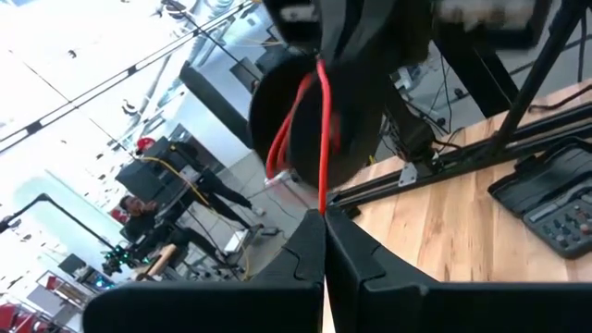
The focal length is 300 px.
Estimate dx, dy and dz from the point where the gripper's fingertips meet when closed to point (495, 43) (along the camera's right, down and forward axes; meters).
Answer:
(0.106, -0.093, 0.065)

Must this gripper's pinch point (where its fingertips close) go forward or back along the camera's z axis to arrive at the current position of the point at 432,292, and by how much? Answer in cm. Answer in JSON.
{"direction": "back", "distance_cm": 7.2}

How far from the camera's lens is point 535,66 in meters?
0.476

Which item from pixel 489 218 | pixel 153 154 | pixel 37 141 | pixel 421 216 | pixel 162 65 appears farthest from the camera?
pixel 162 65

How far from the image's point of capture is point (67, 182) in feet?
10.859

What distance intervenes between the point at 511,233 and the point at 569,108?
0.298 m

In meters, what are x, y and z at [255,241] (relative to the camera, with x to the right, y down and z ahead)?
(-0.485, 0.825, 3.409)

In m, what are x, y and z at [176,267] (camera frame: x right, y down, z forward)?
(-1.111, 0.895, 2.711)

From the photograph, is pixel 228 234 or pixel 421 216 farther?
pixel 228 234

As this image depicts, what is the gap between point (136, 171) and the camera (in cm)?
274.4

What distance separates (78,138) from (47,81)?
0.657 meters

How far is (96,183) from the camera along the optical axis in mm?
3454

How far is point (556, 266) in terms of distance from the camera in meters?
0.398

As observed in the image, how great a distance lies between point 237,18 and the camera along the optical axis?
4233 millimetres

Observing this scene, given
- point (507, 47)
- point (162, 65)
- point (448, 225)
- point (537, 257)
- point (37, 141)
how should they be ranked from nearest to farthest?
1. point (507, 47)
2. point (537, 257)
3. point (448, 225)
4. point (37, 141)
5. point (162, 65)

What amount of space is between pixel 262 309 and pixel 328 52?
0.568 ft

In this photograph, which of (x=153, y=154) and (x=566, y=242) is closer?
(x=566, y=242)

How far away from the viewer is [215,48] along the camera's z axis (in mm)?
4153

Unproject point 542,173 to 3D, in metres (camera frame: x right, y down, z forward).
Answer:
(0.418, 0.007, 0.507)

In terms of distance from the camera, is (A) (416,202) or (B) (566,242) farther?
(A) (416,202)

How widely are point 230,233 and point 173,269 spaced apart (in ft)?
3.296

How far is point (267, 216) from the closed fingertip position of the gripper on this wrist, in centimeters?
364.9

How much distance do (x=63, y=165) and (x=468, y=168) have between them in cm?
397.8

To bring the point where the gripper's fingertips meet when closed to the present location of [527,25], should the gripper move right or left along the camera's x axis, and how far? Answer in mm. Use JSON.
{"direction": "right", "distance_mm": 114}

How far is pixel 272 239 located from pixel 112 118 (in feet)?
8.008

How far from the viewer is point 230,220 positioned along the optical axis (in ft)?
11.598

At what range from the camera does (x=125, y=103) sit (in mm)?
3712
